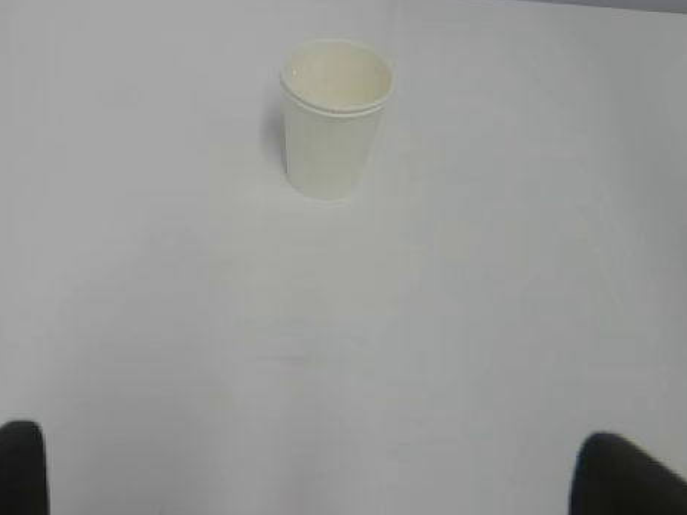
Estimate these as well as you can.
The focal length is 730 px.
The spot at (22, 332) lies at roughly 381 mm from the camera.
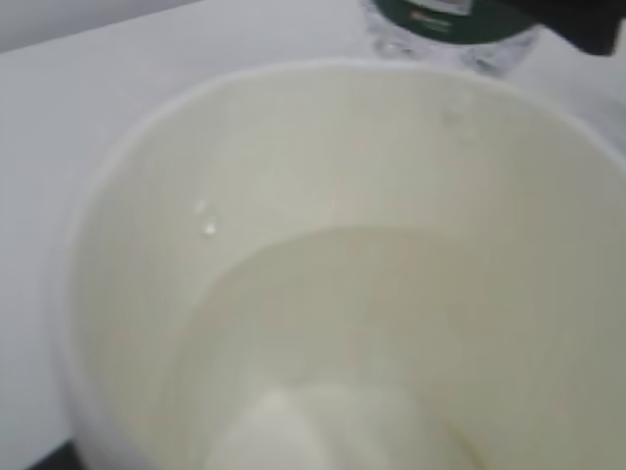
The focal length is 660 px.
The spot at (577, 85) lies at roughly 309 mm from the camera.
